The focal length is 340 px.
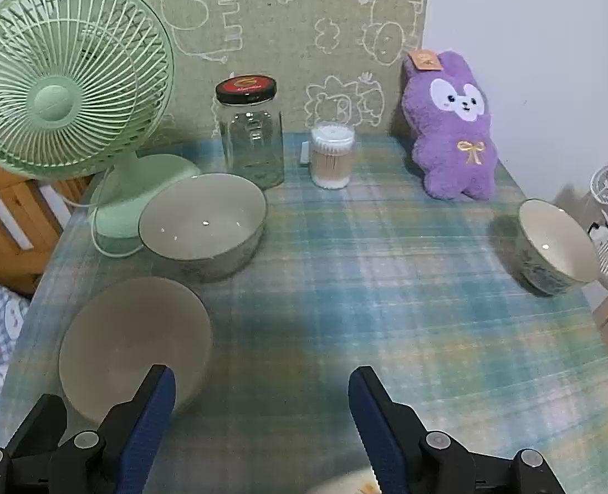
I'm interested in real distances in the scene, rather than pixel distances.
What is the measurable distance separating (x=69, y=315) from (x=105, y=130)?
203 mm

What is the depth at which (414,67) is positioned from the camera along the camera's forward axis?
0.416 metres

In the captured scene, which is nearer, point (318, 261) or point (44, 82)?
point (44, 82)

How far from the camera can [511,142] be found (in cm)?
54.8

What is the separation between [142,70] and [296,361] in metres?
0.285

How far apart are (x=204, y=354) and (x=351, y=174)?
340 millimetres

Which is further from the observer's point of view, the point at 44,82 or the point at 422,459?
the point at 44,82

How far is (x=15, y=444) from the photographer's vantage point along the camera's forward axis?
0.213 ft

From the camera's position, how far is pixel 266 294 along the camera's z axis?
33.1 centimetres

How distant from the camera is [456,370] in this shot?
27.7 cm

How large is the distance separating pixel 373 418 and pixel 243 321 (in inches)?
9.23

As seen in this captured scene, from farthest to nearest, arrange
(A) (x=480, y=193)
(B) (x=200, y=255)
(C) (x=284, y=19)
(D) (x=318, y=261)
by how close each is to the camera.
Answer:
(A) (x=480, y=193) → (C) (x=284, y=19) → (D) (x=318, y=261) → (B) (x=200, y=255)

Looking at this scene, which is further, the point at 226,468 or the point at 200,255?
the point at 200,255

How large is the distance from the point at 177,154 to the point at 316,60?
0.256 meters

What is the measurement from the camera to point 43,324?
0.958 ft

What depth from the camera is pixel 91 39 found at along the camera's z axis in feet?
0.634

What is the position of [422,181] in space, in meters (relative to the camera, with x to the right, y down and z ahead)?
(0.173, -0.097, 0.470)

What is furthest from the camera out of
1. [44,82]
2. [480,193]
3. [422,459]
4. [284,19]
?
[480,193]

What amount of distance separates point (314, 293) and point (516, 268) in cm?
25.7

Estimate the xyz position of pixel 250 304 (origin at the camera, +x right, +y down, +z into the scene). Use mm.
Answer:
(-51, 55, 322)

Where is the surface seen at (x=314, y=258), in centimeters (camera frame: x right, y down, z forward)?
(1.1, 1.2, 36.5)

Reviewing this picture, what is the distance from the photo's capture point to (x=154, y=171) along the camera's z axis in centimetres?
43.9

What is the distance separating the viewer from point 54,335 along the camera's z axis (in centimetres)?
28.4
